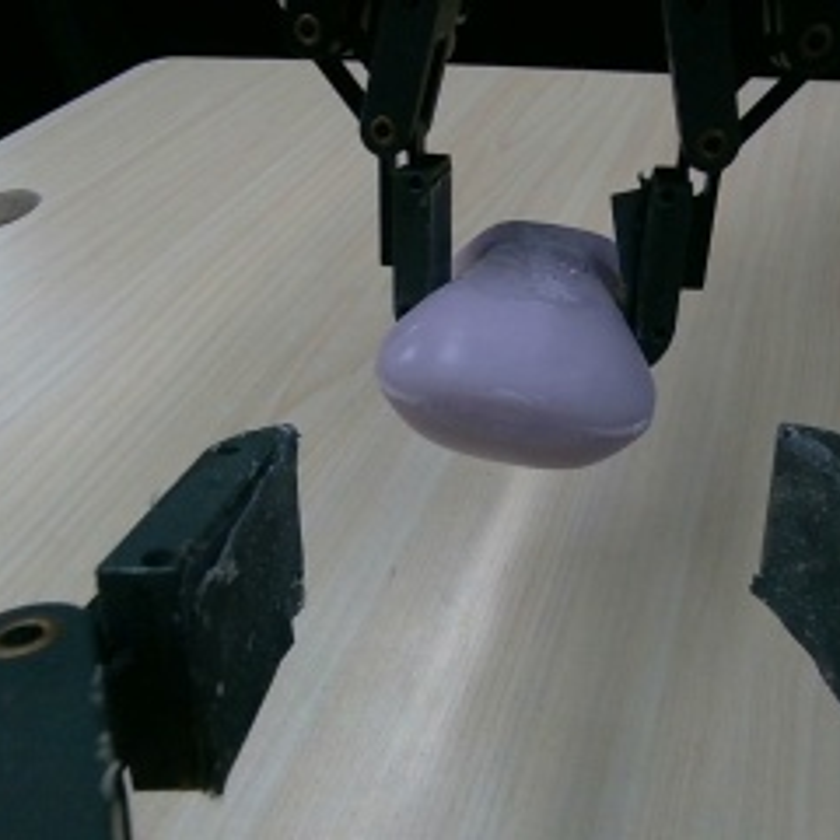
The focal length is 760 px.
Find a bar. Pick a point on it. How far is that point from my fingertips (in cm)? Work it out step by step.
Where the fingertips would meet: at (537, 470), depth ≈ 11.4 cm
Bar: at (519, 358), depth ≈ 13.6 cm
Ahead = object depth - fingertip depth = 13.6 - 11.4 = 2.2 cm
Right of the fingertips ≈ -0.1 cm
Down from the fingertips ≈ -1.8 cm
Distance = √(ahead² + right² + down²) = √(2.2² + (-0.1)² + (-1.8)²) = 2.8 cm
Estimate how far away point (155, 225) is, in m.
0.40
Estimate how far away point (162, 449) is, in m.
0.27
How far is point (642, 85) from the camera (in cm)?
49.7
